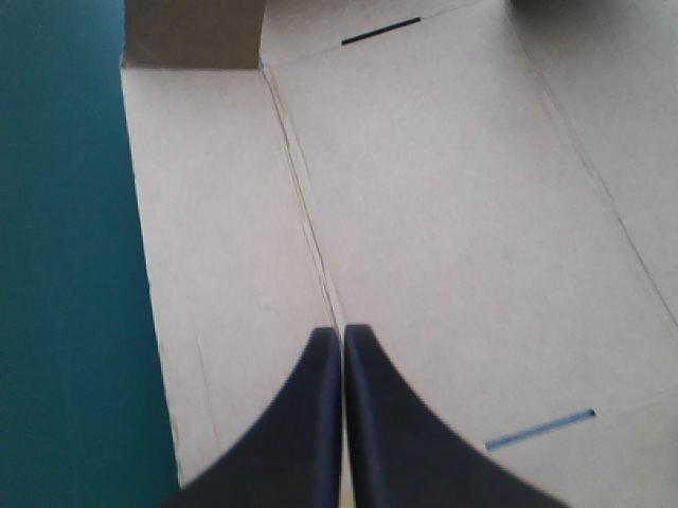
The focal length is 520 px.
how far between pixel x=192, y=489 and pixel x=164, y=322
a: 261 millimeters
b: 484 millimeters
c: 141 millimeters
a
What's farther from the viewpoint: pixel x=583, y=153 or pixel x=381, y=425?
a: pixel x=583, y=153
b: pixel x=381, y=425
a
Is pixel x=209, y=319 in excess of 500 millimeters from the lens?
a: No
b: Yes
a
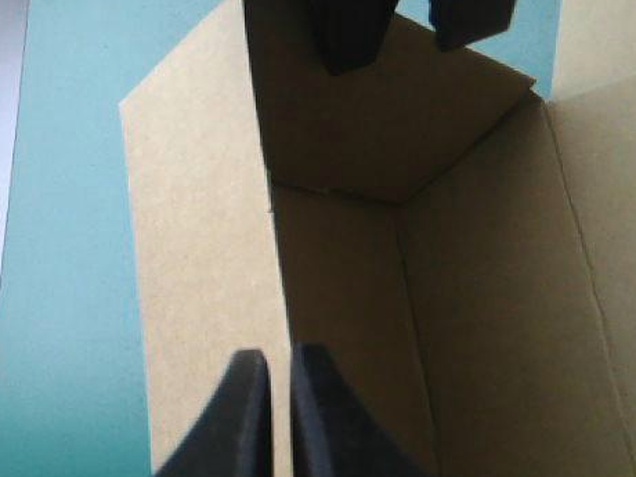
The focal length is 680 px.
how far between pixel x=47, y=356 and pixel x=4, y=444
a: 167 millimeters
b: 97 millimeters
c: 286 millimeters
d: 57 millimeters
b
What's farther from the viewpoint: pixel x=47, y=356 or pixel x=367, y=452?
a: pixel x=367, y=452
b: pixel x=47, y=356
b
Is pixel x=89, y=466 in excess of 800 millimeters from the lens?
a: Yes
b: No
b
